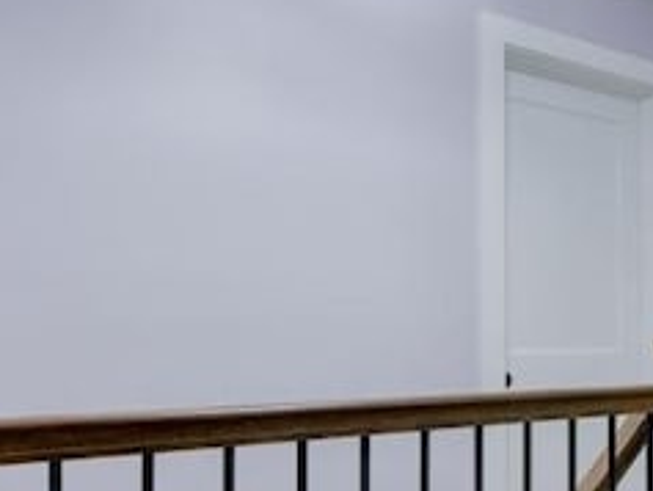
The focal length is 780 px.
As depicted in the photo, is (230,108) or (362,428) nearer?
(362,428)

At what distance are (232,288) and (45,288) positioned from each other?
0.44 meters

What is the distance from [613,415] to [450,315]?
0.95 meters

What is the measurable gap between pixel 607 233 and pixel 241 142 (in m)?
1.42

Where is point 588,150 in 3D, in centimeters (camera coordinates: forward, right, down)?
(285, 99, -36)

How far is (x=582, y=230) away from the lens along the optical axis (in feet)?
9.18

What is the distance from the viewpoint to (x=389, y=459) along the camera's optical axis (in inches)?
89.7

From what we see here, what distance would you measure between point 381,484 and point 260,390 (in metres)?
0.45

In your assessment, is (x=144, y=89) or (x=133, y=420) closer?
(x=133, y=420)

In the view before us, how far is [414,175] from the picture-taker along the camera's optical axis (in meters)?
2.42

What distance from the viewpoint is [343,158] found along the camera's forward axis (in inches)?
92.7

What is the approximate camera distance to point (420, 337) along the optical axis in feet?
7.79

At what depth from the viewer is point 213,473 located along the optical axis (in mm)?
2149

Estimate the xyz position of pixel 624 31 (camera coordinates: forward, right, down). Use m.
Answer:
(2.80, 1.10, -0.79)

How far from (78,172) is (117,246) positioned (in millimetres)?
196

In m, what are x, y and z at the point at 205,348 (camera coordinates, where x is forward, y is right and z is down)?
(2.18, -0.30, 0.28)

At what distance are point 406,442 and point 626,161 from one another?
4.75ft

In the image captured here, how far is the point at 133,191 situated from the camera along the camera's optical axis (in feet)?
7.09

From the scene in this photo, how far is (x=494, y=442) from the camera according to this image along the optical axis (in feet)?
8.06

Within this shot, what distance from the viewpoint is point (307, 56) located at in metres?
2.35

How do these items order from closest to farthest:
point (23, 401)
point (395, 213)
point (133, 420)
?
point (133, 420)
point (23, 401)
point (395, 213)

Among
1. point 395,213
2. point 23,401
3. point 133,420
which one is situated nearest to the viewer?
point 133,420
